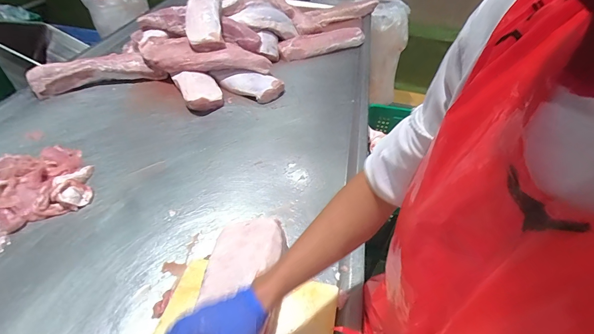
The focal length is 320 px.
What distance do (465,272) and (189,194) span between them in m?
0.703

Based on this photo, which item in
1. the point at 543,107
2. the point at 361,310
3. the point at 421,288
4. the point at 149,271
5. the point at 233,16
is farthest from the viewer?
the point at 233,16

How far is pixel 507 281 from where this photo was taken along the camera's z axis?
0.191 metres

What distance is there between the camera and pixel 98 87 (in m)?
1.188

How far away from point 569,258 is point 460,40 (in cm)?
21.6

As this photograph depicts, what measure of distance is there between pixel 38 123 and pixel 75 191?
0.404 m

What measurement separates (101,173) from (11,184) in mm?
186

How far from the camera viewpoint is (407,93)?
2683mm

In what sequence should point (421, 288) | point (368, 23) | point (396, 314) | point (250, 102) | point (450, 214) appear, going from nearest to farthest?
1. point (450, 214)
2. point (421, 288)
3. point (396, 314)
4. point (250, 102)
5. point (368, 23)

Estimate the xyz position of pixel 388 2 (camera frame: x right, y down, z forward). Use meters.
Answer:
(0.657, -1.183, 2.293)

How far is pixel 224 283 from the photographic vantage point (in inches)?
21.47

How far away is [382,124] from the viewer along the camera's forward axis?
4.359ft

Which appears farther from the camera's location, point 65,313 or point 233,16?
point 233,16

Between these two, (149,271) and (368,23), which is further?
(368,23)

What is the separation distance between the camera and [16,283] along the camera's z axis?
0.629m

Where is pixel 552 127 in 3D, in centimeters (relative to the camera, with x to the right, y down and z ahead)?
(14.2, -2.2, 17.8)

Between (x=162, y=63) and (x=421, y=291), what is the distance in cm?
121.5

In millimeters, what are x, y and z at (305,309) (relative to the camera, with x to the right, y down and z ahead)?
(16, 258, 576)

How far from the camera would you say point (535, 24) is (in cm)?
20.8

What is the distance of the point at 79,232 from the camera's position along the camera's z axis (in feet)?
2.372

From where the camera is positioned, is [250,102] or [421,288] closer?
[421,288]

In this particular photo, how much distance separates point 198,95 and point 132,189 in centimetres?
41.7

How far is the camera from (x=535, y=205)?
0.593 feet
